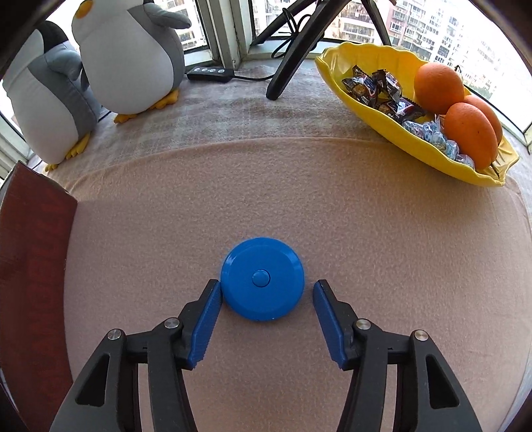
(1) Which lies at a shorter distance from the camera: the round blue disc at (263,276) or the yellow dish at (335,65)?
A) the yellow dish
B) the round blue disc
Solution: B
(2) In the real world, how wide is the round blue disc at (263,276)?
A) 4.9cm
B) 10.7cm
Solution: A
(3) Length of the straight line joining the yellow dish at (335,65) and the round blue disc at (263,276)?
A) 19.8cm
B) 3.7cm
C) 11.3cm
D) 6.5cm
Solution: A
